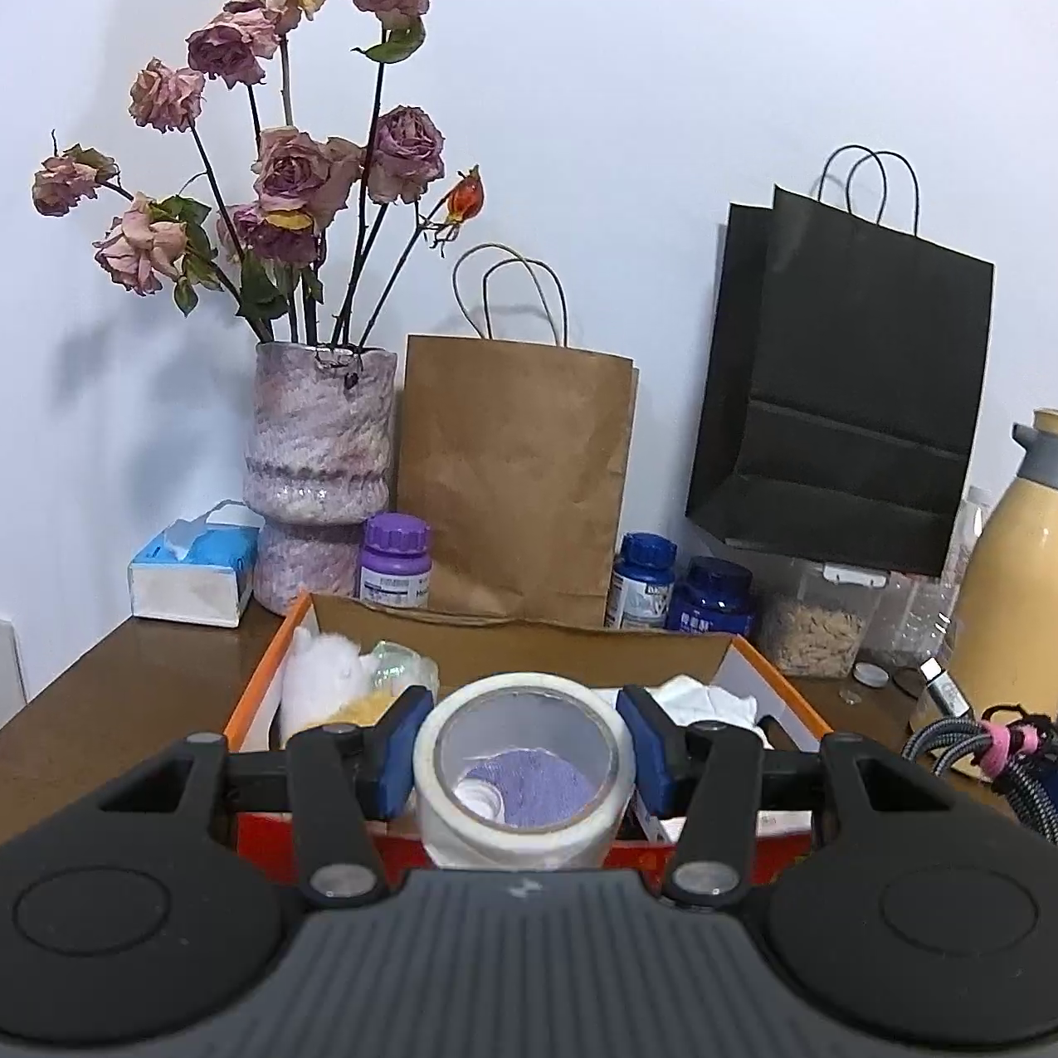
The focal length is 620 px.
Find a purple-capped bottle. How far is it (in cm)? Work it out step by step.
Position in the image: (395, 557)
Opposite edges: (361, 556), (430, 563)
Span in the image = √((430 - 361)² + (563 - 556)²) = 69 px
Real span ≈ 5.8 cm
Distance from the camera = focal length × real span / span in the image = 620 × 5.8 / 69 = 52.1 cm
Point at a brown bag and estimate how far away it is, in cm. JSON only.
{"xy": [514, 433], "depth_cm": 52.0}
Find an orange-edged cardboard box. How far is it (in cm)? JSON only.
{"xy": [469, 650], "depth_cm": 43.5}
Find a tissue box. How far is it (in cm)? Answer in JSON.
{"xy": [206, 587], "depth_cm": 46.4}
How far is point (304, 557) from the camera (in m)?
0.50
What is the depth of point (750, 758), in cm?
9.1
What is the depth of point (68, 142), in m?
0.46
